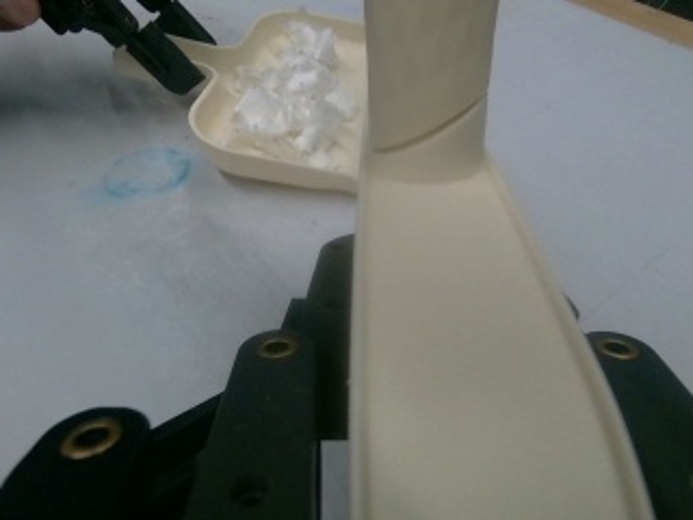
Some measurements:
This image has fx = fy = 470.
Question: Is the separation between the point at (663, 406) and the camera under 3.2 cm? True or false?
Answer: False.

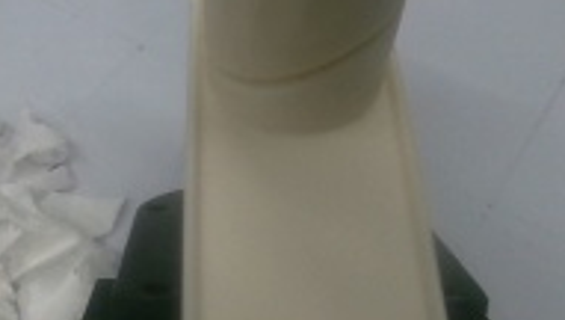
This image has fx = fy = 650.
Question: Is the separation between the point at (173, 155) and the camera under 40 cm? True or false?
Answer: True.

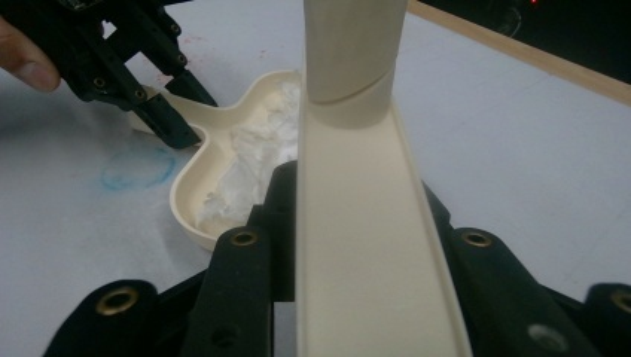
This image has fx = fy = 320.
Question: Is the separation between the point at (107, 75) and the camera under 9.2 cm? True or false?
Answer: False.

